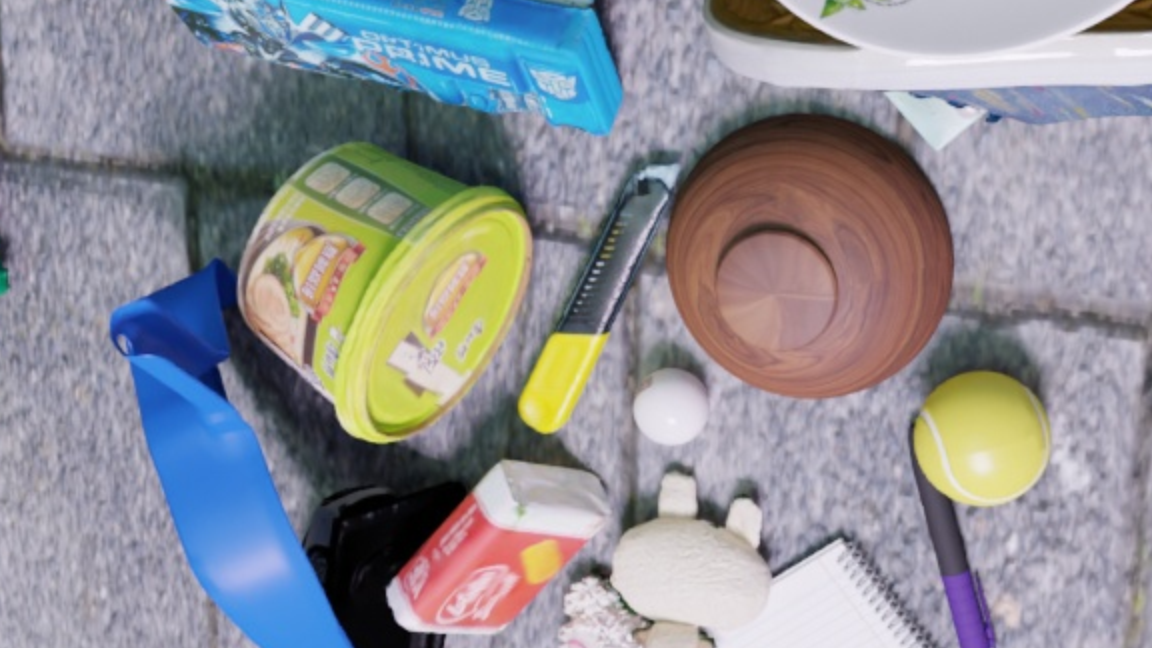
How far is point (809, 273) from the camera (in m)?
0.865
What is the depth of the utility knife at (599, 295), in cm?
96.8
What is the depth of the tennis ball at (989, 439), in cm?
89.0
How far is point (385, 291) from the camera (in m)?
0.897
